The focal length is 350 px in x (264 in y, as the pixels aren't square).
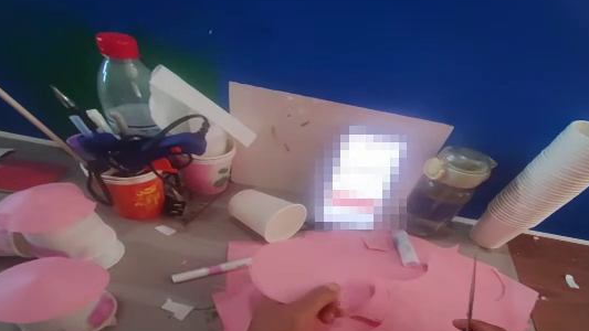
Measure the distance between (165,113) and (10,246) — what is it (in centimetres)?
22.0

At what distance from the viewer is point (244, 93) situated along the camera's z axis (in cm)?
43.4

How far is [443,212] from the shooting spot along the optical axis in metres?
0.42

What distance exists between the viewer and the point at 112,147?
0.37 meters

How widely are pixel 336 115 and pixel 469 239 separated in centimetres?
29.7

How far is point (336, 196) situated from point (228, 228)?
0.500 feet

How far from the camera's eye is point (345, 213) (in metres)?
0.48

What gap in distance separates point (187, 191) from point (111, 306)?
21.7 cm

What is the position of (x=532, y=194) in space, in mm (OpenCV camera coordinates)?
(272, 42, 370)

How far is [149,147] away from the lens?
0.37 metres

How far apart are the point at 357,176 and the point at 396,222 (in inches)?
3.84

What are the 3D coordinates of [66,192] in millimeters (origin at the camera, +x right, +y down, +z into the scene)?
(-195, 35, 338)

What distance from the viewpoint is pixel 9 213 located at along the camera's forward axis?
0.32 meters

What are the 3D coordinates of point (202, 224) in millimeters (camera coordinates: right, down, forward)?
(-113, 99, 446)

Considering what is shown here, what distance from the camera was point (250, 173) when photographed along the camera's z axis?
524mm

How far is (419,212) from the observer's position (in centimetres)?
42.9

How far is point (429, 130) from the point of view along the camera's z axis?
406 millimetres
